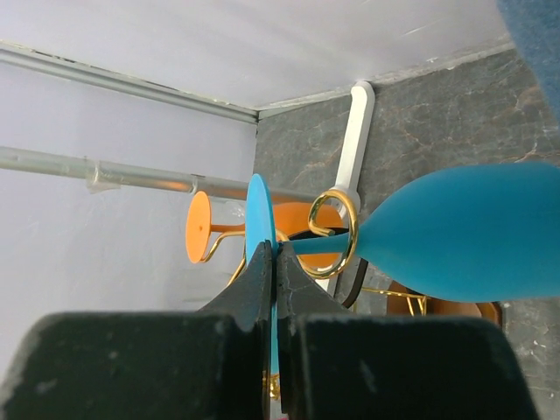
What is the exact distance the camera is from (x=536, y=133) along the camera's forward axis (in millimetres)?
324

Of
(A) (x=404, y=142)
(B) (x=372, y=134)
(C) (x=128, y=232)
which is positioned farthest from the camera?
(C) (x=128, y=232)

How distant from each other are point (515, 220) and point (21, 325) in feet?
2.896

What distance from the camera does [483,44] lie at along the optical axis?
13.76 inches

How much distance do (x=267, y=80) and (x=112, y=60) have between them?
0.999 ft

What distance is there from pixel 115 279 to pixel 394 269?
30.32 inches

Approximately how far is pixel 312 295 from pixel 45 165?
0.325m

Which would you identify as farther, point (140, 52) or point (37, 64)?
point (37, 64)

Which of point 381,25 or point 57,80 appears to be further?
point 57,80

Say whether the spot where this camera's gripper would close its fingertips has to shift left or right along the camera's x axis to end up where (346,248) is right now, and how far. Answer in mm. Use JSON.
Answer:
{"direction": "right", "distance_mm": 36}

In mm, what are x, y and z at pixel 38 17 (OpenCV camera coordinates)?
(-349, -280, 491)

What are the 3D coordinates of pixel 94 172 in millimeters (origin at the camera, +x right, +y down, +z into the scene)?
(-181, -37, 331)

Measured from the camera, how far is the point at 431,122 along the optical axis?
42.5cm

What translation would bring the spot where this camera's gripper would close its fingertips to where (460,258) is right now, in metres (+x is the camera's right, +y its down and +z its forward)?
(0.089, 0.006, 0.014)

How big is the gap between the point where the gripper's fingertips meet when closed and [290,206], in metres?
0.240

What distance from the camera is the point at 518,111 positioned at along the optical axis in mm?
340

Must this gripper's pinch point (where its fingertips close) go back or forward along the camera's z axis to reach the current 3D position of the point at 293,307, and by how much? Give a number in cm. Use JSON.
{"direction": "back", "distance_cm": 7.1}

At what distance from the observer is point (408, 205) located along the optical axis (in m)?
0.173

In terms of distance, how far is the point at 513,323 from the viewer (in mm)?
327

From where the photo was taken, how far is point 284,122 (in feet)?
2.430

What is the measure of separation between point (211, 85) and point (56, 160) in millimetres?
444

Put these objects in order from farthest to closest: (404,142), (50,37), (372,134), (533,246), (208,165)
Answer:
(208,165), (50,37), (372,134), (404,142), (533,246)

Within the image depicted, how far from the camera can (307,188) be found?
0.643 metres

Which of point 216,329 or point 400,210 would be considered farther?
point 400,210

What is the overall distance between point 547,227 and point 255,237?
140 mm

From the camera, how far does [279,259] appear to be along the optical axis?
0.391ft

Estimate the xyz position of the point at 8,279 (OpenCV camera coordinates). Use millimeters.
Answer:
(-553, 139, 688)
